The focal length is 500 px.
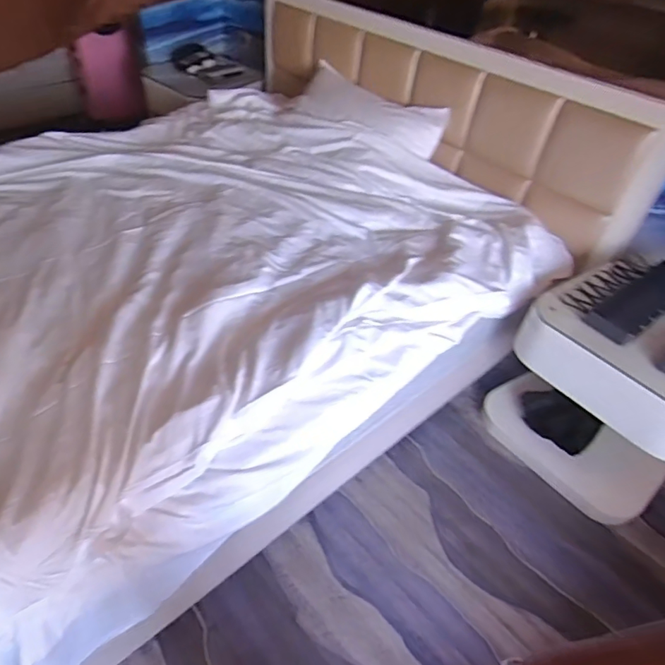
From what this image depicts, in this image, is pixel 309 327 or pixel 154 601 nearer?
pixel 154 601

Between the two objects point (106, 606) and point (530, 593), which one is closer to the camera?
point (106, 606)

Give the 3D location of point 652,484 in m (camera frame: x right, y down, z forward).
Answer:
(0.909, 0.440, 1.466)

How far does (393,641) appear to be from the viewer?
1.254m

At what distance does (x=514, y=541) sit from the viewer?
145.8 cm

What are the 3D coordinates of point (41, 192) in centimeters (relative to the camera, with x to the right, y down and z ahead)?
(-102.2, -48.6, 168.8)

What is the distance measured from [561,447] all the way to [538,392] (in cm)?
19.2

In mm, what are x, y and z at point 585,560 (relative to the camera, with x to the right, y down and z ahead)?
(710, 650, 1425)

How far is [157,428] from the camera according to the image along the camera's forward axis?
40.20 inches

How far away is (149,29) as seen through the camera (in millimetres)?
2407

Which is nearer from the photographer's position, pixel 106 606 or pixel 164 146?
pixel 106 606

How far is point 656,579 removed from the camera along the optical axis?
140.0cm

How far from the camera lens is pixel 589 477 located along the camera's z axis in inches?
61.83

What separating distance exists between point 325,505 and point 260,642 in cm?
41.6

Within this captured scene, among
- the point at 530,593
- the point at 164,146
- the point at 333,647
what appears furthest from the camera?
the point at 164,146

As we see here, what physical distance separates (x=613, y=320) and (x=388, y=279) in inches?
23.10

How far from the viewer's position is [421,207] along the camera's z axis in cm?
171.9

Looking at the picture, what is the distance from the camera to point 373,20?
6.261 ft

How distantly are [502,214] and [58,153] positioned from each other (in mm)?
1585

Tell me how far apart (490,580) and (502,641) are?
0.146 meters

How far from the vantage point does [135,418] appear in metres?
1.035

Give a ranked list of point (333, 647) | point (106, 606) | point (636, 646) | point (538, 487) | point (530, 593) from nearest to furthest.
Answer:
1. point (636, 646)
2. point (106, 606)
3. point (333, 647)
4. point (530, 593)
5. point (538, 487)

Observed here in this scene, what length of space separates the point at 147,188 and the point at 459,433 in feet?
4.635
